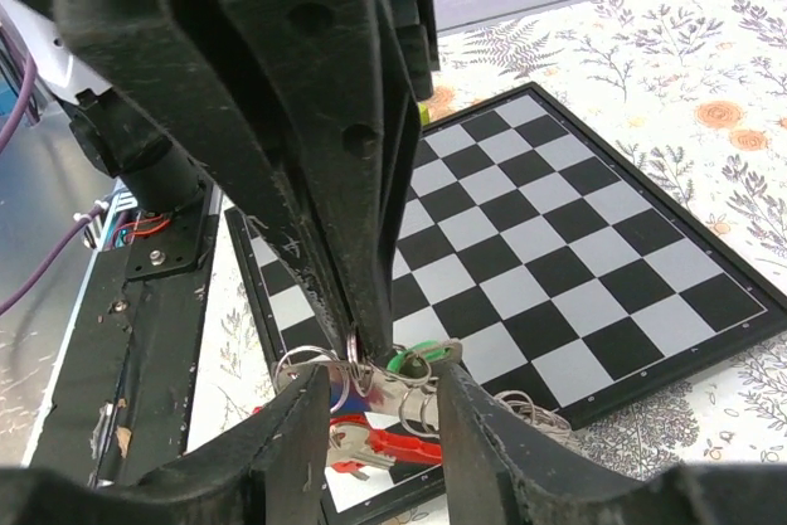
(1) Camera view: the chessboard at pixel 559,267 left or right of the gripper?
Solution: right
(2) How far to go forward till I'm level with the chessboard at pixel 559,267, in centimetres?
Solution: 18.4cm
